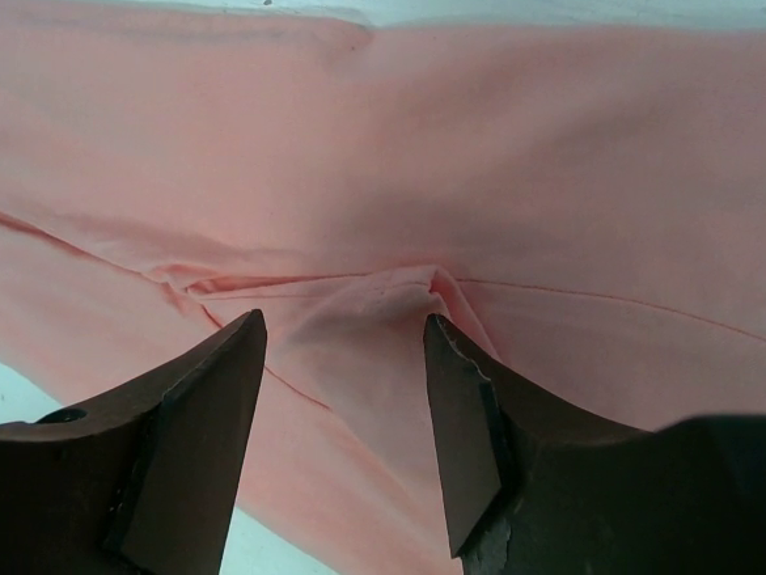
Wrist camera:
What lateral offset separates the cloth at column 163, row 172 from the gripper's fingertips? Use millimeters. left by 80
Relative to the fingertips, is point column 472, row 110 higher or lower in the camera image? higher
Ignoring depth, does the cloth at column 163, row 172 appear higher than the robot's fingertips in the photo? yes
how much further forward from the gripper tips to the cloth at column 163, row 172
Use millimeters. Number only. 85
